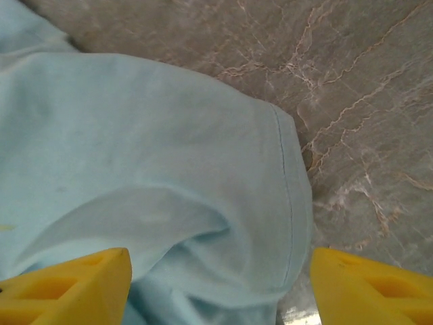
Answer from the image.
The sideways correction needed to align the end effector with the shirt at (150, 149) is 4cm left.
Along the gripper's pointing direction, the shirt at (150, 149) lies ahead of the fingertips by 7cm.
